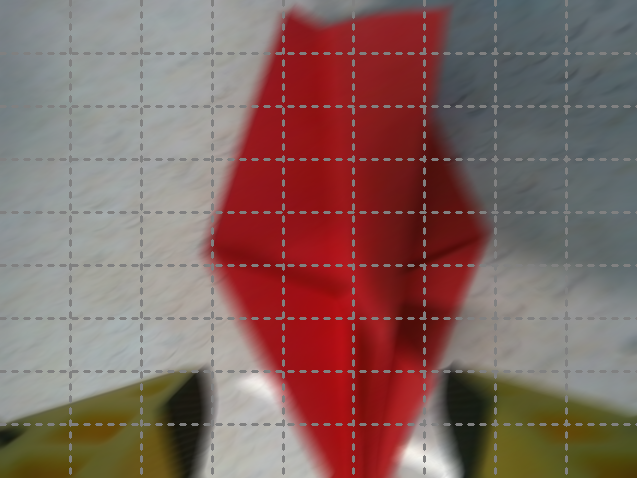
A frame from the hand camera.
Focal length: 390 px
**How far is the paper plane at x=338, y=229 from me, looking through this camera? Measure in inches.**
around 5.8 inches

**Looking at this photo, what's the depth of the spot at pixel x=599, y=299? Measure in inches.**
around 5.1 inches

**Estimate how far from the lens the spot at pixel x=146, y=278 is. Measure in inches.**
around 8.3 inches

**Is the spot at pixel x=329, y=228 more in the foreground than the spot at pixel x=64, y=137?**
yes

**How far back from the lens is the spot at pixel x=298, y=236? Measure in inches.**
around 5.7 inches

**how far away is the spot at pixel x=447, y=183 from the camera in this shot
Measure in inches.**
around 5.6 inches

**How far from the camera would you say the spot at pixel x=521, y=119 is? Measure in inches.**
around 5.3 inches

